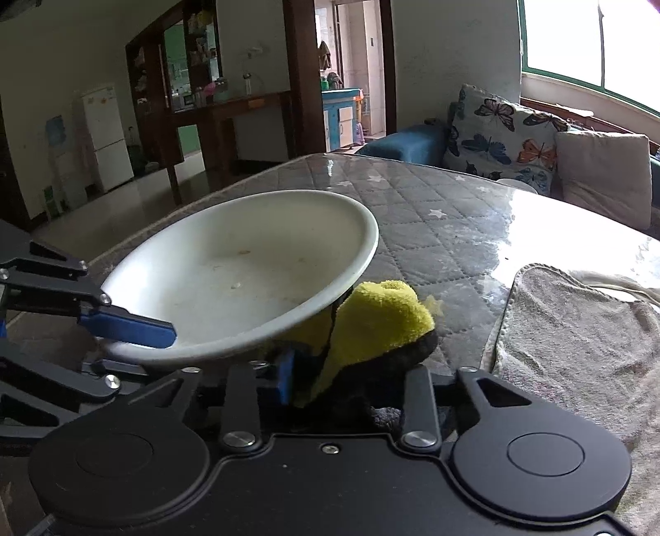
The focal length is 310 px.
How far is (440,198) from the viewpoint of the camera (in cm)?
38.1

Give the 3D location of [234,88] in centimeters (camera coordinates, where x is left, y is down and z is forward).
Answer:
(81.9, -158.1, 219.8)

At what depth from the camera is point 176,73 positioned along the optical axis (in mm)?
3000

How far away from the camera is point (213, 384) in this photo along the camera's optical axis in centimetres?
8.5

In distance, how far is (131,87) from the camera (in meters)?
3.057

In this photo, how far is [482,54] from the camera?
122.7cm

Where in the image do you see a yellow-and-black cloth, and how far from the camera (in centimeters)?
(375, 322), 10.8 centimeters

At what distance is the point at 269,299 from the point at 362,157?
0.421 metres

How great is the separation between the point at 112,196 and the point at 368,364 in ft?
13.471

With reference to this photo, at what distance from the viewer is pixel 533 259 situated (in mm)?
255

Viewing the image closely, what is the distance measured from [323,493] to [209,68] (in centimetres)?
350.4

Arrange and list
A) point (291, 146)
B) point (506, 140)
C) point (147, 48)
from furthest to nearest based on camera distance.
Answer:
1. point (147, 48)
2. point (291, 146)
3. point (506, 140)

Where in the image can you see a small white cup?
[516,184]

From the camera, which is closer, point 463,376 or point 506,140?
point 463,376

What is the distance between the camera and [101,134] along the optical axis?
9.103 feet

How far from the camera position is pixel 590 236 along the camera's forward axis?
28.8 centimetres

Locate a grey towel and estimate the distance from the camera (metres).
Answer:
(578,322), 0.184 metres

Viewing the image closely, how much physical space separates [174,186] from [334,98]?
1735 mm

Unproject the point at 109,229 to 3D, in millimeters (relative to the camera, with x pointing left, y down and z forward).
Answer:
(1948, -393, 2194)

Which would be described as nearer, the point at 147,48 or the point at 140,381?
the point at 140,381
